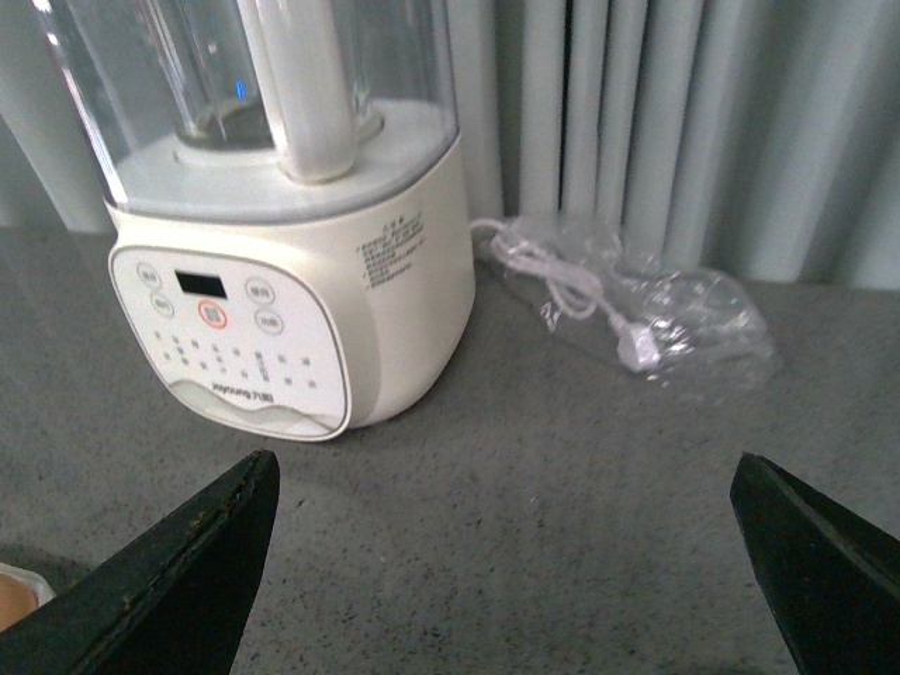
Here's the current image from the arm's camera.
> Viewing this photo on a small screen that starts at the top and scrolls down, which of the big cream appliance seen at (273, 137) or the egg seen at (17, 598) comes into view first? Format: JSON
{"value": "the big cream appliance"}
> From the camera's view, can you rule out the big cream appliance seen at (273, 137) being to the left of the egg seen at (17, 598)? Format: JSON
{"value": "yes"}
> In pixel coordinates where y counts downward from the top row, which of the big cream appliance seen at (273, 137) or the egg seen at (17, 598) has the smaller y value? Format: JSON
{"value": "the big cream appliance"}
> Quick one, camera's view: which side of the big cream appliance seen at (273, 137) is farther from the gripper, left or right? Format: JSON
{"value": "left"}
> With pixel x growing to the right, is the egg seen at (17, 598)'s x-coordinate smaller or larger than the gripper's in the camera image? Format: JSON
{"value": "smaller"}
